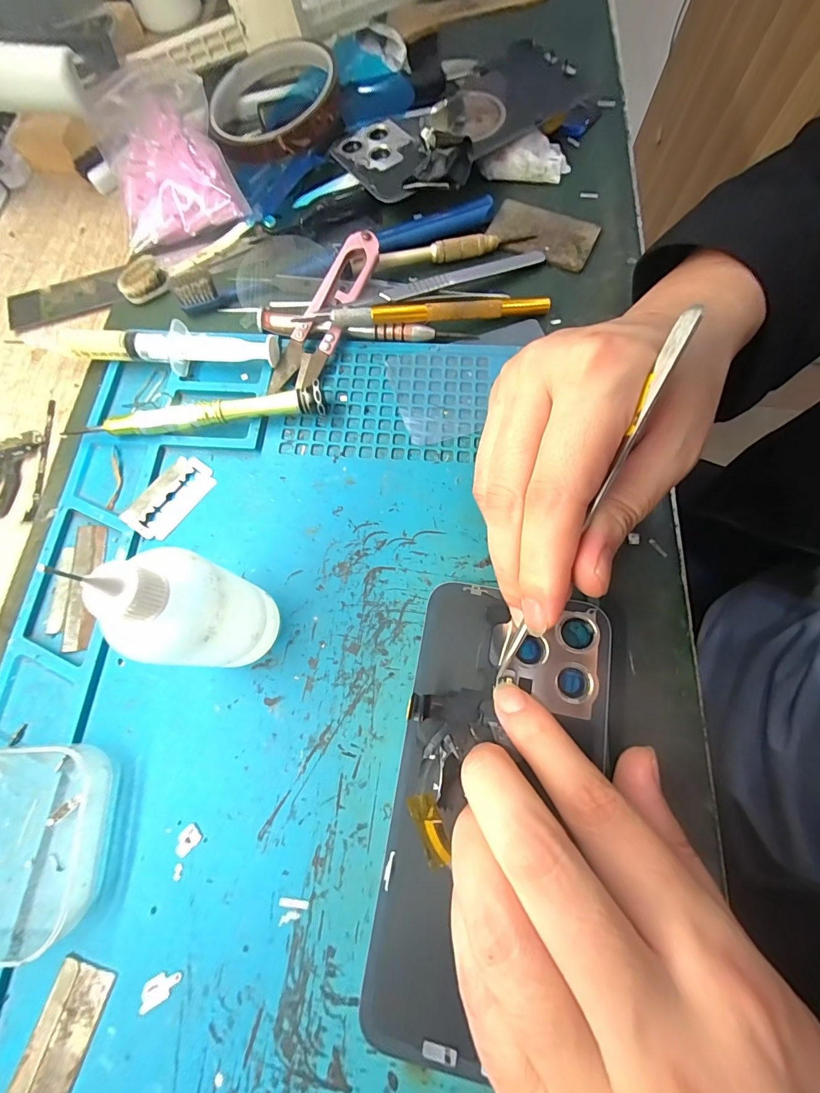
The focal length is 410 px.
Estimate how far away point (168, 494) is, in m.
0.193
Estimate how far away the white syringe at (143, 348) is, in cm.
21.1
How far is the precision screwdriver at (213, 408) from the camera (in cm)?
20.0
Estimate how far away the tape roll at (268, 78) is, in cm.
25.3
